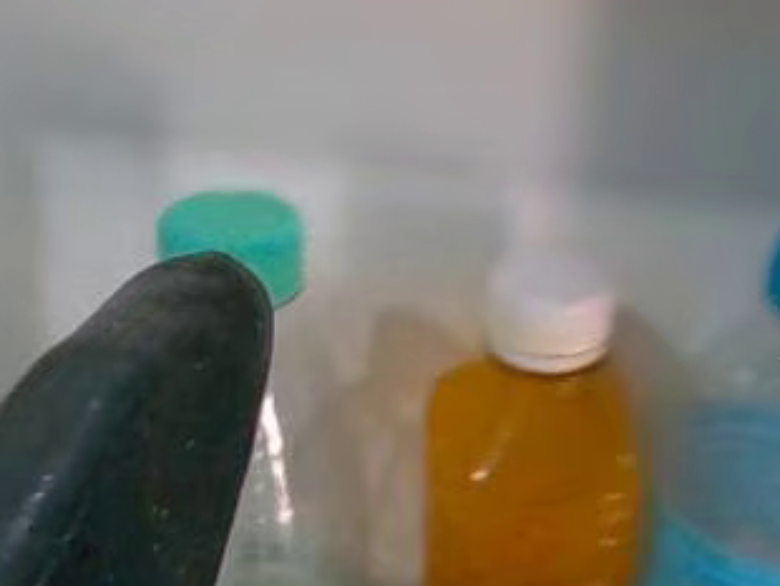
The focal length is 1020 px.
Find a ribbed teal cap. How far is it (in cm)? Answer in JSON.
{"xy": [250, 227], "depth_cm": 22.0}
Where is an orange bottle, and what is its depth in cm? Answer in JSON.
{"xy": [529, 428], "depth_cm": 23.0}
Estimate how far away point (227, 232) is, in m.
0.217
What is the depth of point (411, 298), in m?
0.265
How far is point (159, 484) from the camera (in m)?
0.069
